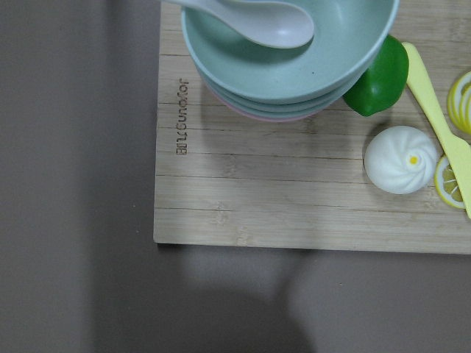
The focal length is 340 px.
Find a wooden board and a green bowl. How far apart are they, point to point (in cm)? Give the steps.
Wooden board: at (254, 183), depth ≈ 32.1 cm
Green bowl: at (352, 29), depth ≈ 24.0 cm
Gap across the image ≈ 12.8 cm
Depth gap = 32.1 − 24.0 = 8.1 cm
Straight-line distance = √(gap across the image² + depth gap²) = √(12.8² + 8.1²) = 15.1 cm
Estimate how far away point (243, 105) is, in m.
0.241
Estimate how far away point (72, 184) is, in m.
0.332
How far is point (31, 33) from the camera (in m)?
0.331
